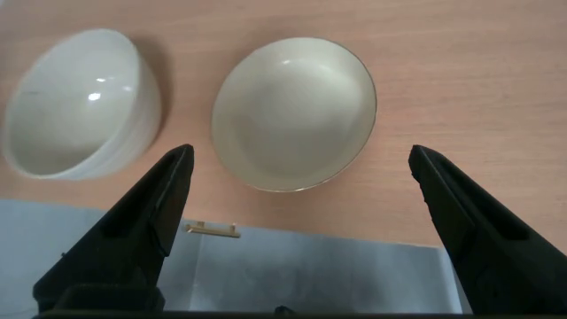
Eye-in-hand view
[INFO] the bowl near [294, 109] depth estimate: 0.298 m
[INFO] the bowl near [294, 109]_width: 0.153 m
